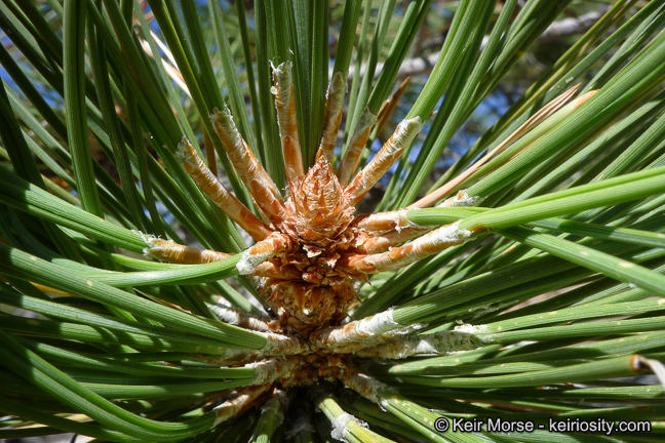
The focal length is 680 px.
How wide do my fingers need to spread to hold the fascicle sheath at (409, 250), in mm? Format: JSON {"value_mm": 3}
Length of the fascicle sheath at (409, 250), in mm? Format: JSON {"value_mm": 18}
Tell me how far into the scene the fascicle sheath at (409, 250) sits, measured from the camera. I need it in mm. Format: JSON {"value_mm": 98}
